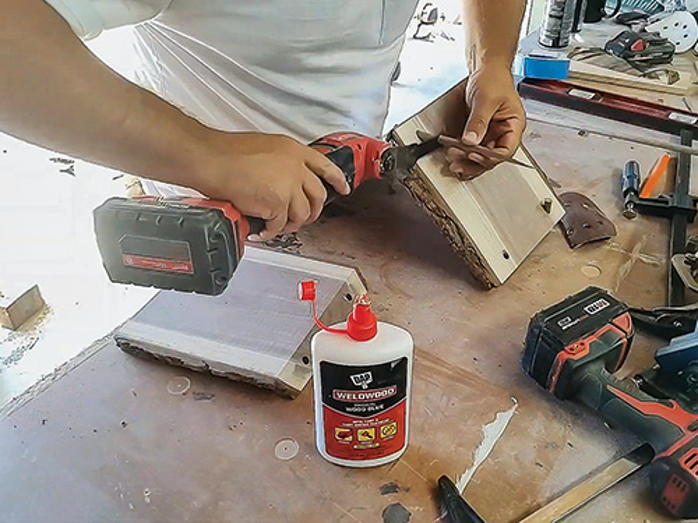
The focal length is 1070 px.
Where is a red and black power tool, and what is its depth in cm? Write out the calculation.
Position in the image: (218, 225)
Edge pixels: (104, 264), (436, 138)
Size in the image = sqrt((436 - 104)**2 + (264 - 138)**2) = 355 px
Real size ~ 33.5 cm
Distance = focal length * real size / size in the image = 1070 * 33.5 / 355 = 101.0 cm
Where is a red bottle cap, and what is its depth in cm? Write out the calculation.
Position in the image: (355, 321)
Edge pixels: (299, 290), (377, 331)
Size in the image = sqrt((377 - 299)**2 + (331 - 290)**2) = 88 px
Real size ~ 7.8 cm
Distance = focal length * real size / size in the image = 1070 * 7.8 / 88 = 94.8 cm
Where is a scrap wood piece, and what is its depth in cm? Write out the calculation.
Position in the image: (480, 201)
Edge pixels: (416, 115), (525, 257)
Size in the image = sqrt((525 - 416)**2 + (257 - 115)**2) = 179 px
Real size ~ 20.7 cm
Distance = focal length * real size / size in the image = 1070 * 20.7 / 179 = 123.7 cm
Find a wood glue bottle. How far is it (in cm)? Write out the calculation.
Position in the image: (360, 387)
Edge pixels: (356, 297), (369, 466)
Size in the image = sqrt((369 - 356)**2 + (466 - 297)**2) = 169 px
Real size ~ 15.0 cm
Distance = focal length * real size / size in the image = 1070 * 15.0 / 169 = 95.0 cm
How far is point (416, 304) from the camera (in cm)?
117.9
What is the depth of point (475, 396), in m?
1.06
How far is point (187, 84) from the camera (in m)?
1.31
